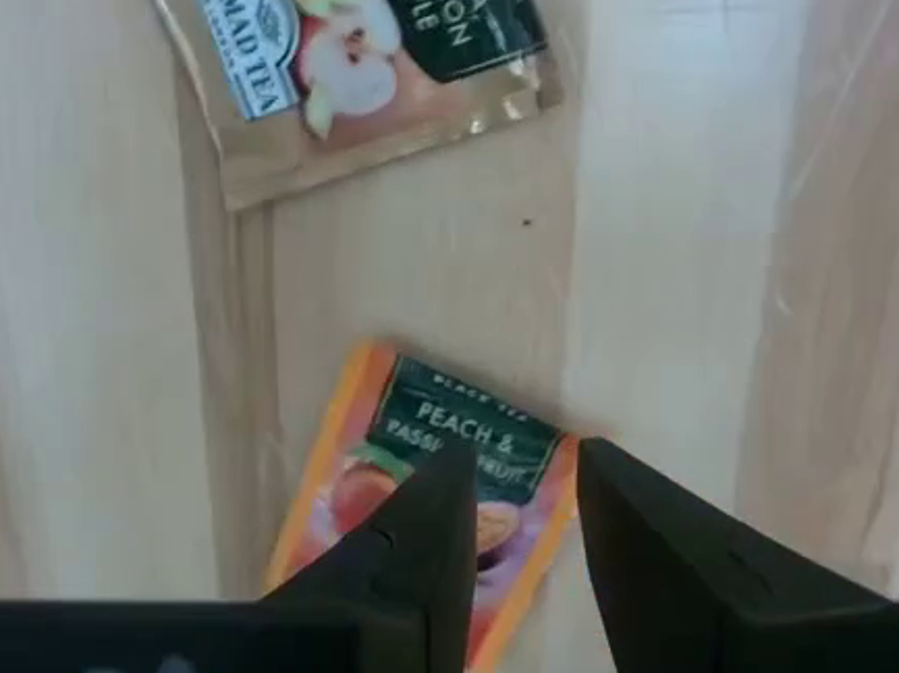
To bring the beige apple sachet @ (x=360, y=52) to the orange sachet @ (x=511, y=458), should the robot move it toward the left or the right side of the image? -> Right
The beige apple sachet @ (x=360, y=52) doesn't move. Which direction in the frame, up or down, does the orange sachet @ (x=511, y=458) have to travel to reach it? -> Up
